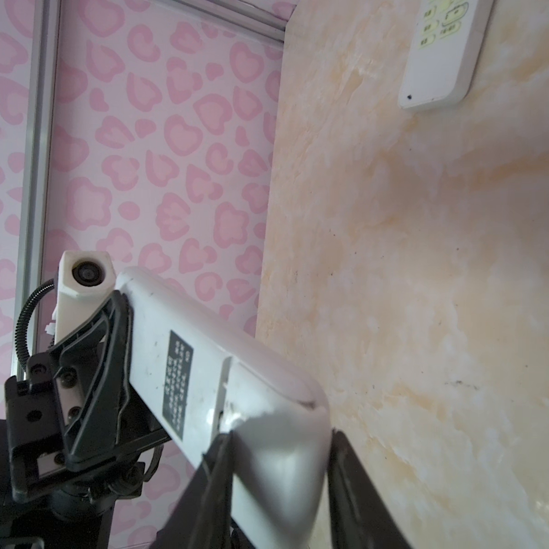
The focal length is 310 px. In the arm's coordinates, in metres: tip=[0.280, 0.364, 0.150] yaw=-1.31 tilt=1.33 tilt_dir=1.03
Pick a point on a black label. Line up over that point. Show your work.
Black label: pixel (178, 368)
Where the gripper would land: (274, 450)
Error right in the image ≈ -0.030 m
Error up in the image ≈ 0.023 m
Image right, in the arm's axes = (cos(yaw), sin(yaw)) = (cos(-1.31), sin(-1.31)) = (0.258, -0.966)
Image up, in the arm's axes = (-sin(yaw), cos(yaw)) = (0.966, 0.258)
Move = error right × image right + error up × image up = -0.030 × (0.258, -0.966) + 0.023 × (0.966, 0.258) = (0.014, 0.035) m
New position = tip + move = (0.280, 0.364) + (0.014, 0.035) = (0.294, 0.399) m
Length of the move = √(0.014² + 0.035²) = 0.038 m
Lined up before moving (within 0.02 m)? 0.038 ≥ 0.02, so no
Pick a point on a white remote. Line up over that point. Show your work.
White remote: pixel (452, 21)
Where the gripper would land: (274, 450)
Error right in the image ≈ 0.003 m
Error up in the image ≈ 0.224 m
Image right, in the arm's axes = (cos(yaw), sin(yaw)) = (cos(-1.31), sin(-1.31)) = (0.258, -0.966)
Image up, in the arm's axes = (-sin(yaw), cos(yaw)) = (0.966, 0.258)
Move = error right × image right + error up × image up = 0.003 × (0.258, -0.966) + 0.224 × (0.966, 0.258) = (0.217, 0.055) m
New position = tip + move = (0.280, 0.364) + (0.217, 0.055) = (0.497, 0.419) m
Length of the move = √(0.217² + 0.055²) = 0.224 m
Lined up before moving (within 0.02 m)? 0.224 ≥ 0.02, so no
